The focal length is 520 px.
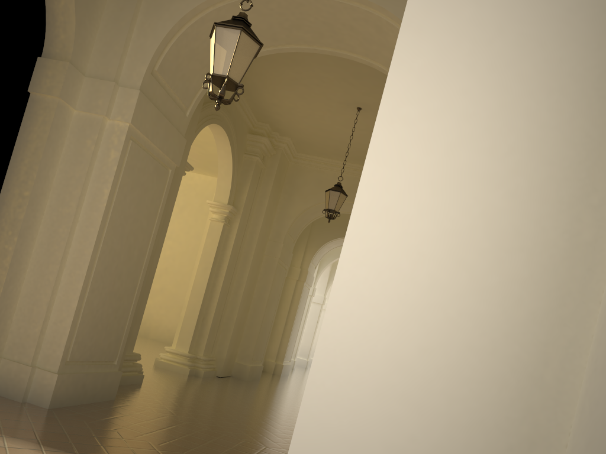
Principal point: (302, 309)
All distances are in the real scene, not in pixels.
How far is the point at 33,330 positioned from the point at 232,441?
2843 mm

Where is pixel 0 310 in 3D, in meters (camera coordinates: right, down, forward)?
(-3.51, 0.01, 6.02)

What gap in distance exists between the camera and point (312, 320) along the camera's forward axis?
28067 mm

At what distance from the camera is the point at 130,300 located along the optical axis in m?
7.41

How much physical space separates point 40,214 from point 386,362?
6.26m

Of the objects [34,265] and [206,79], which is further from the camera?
[34,265]

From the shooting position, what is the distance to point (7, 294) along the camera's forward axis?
606cm

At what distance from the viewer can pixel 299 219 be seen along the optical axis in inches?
594

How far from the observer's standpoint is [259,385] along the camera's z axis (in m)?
14.3

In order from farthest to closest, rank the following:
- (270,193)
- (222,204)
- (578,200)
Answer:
(270,193) → (222,204) → (578,200)

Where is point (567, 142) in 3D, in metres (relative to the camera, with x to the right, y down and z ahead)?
(0.57, -0.36, 1.11)

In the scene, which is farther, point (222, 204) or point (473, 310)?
point (222, 204)

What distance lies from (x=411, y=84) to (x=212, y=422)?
282 inches

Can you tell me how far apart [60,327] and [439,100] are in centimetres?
605

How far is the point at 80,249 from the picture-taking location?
630 cm

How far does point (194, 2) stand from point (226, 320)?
27.7ft

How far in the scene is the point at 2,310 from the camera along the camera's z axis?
238 inches

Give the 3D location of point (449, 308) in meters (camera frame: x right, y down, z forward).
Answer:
(0.32, 0.00, 1.12)

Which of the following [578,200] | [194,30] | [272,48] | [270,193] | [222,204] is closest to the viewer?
[578,200]

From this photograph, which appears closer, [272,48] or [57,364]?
[57,364]

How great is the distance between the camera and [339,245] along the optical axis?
2020cm

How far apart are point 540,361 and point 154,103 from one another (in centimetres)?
678

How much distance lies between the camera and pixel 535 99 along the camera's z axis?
1129 millimetres
